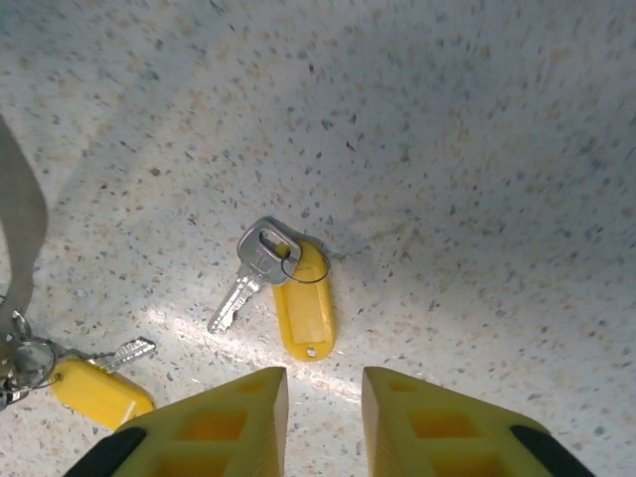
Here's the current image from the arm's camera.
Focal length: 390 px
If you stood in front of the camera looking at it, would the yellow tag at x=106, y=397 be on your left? no
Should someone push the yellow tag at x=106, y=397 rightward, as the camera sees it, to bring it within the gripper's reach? yes
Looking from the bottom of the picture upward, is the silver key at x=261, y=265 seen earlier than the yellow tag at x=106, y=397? no
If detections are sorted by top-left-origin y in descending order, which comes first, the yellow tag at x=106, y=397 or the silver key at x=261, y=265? the yellow tag
